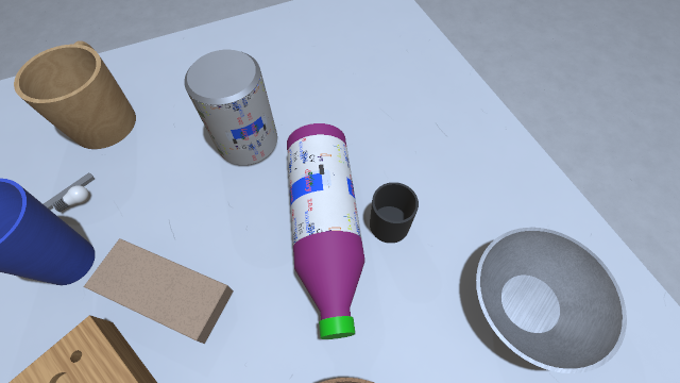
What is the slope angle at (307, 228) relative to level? approx. 30°
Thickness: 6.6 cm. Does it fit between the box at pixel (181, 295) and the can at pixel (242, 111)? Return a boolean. true
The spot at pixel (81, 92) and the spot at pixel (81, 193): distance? approx. 10.7 cm
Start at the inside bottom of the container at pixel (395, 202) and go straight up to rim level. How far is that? approx. 4.7 cm
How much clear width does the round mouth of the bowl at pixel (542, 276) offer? approx. 11.7 cm
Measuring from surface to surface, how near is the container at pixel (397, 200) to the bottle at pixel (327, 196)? approx. 1.4 cm
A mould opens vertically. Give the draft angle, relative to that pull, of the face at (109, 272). approx. 90°
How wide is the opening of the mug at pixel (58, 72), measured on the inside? approx. 7.8 cm
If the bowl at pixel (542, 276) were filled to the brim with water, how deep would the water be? approx. 3.7 cm
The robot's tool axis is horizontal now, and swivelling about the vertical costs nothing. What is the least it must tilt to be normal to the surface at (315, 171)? approx. 82°
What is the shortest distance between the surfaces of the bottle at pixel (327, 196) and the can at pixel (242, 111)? approx. 2.6 cm
